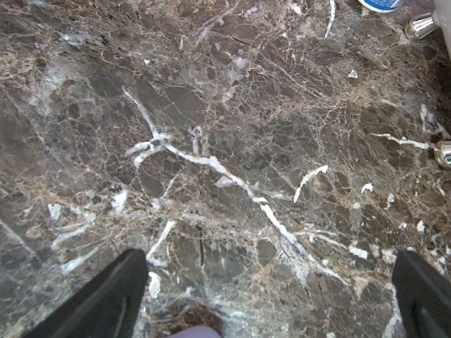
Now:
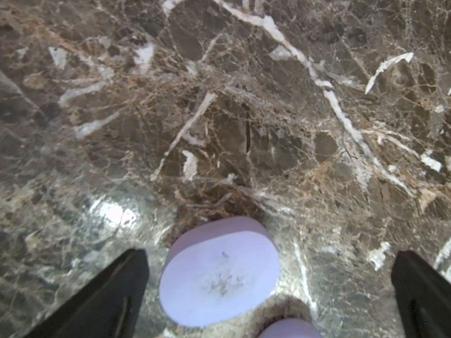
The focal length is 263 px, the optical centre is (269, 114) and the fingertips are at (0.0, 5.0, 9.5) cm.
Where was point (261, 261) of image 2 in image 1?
out of view
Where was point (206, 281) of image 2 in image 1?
out of view
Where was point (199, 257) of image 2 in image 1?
out of view
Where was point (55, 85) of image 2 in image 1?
[50, 233]
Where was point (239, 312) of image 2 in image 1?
out of view
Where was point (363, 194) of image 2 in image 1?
[304, 289]
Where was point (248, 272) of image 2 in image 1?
out of view
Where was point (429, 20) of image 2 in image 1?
[336, 139]
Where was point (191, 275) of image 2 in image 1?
out of view
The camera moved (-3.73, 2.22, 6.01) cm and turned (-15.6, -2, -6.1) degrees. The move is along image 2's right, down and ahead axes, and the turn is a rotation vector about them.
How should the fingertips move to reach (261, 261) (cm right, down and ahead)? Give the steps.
Match in image 1: out of view, so can't triangulate
Depth by eye ≈ 13.2 cm
Right of the camera ≈ -0.4 cm
Down from the camera ≈ 6.9 cm
Offset = (right, down, depth) − fingertips = (-0.4, 6.9, 13.2) − (0.0, 5.0, 9.5) = (-0.4, 1.9, 3.7) cm
Would closing now pinch that exact spot? no
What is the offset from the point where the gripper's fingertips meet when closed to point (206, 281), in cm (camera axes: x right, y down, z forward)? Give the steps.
Match in image 1: out of view, so can't triangulate
Depth by eye ≈ 12.5 cm
Right of the camera ≈ -3.0 cm
Down from the camera ≈ 7.4 cm
Offset = (right, down, depth) − fingertips = (-3.0, 7.4, 12.5) − (0.0, 5.0, 9.5) = (-3.0, 2.4, 3.0) cm
Would closing now pinch that exact spot? no
